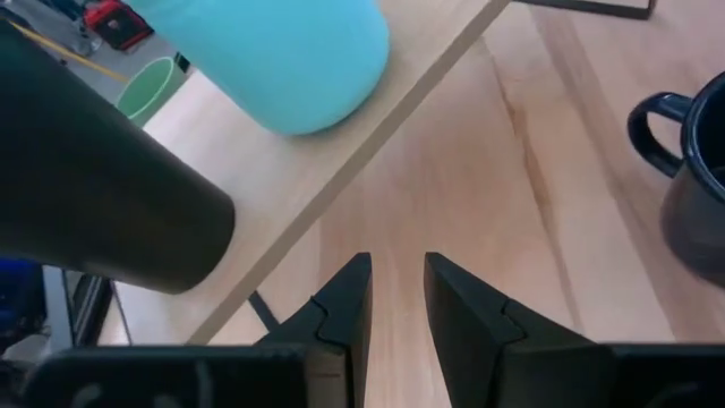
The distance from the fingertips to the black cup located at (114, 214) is 11 cm.
